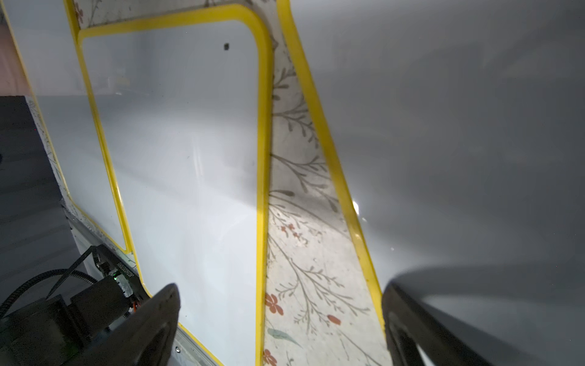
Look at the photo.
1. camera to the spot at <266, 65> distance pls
0.097 metres
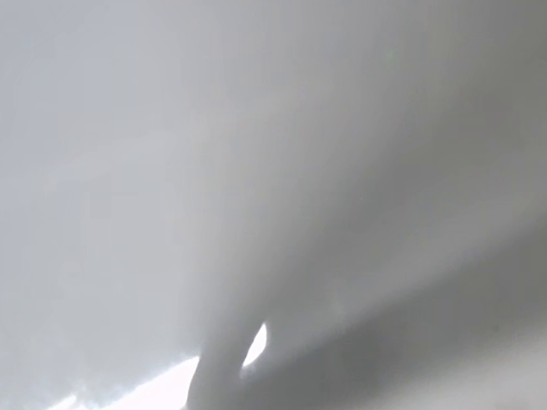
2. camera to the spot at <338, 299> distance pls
0.096 metres
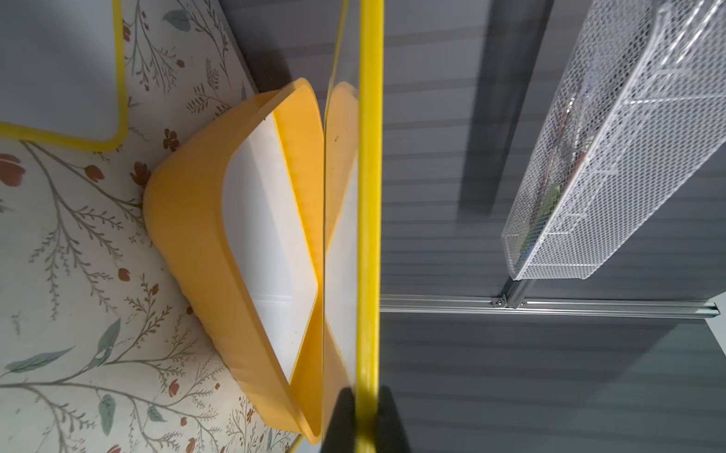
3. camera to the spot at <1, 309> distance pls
0.142 metres
